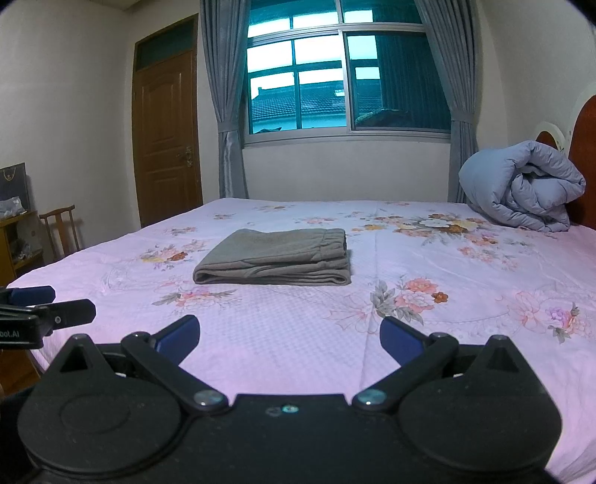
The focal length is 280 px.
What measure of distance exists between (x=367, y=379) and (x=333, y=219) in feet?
2.595

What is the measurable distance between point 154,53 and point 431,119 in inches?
104.91

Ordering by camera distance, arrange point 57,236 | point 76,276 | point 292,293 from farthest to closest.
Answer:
1. point 57,236
2. point 76,276
3. point 292,293

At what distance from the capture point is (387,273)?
52.9 cm

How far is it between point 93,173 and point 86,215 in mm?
403

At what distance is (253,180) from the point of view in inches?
84.27

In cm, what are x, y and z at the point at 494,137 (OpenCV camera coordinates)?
(147.1, -87.8, 153.2)

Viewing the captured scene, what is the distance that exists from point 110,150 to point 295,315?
9.133 feet

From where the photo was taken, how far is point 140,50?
1997 mm

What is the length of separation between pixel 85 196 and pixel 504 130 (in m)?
3.551

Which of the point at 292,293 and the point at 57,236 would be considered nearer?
the point at 292,293

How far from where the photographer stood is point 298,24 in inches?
67.82

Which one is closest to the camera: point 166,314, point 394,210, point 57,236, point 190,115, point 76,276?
point 166,314

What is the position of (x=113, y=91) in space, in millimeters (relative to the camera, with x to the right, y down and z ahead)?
(-1852, -1668, 2006)

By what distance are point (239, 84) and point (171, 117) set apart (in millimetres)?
748

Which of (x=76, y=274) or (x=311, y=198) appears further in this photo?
(x=311, y=198)

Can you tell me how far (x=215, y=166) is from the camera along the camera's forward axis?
7.125 ft

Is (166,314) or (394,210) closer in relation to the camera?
(166,314)

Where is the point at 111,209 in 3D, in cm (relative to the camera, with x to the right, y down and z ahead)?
(-182.0, -45.9, 229.2)

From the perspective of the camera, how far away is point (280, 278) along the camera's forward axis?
53.3 centimetres

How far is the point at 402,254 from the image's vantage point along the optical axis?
24.30 inches

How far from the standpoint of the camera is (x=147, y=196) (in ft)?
8.047

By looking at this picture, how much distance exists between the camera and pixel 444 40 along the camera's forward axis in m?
1.332
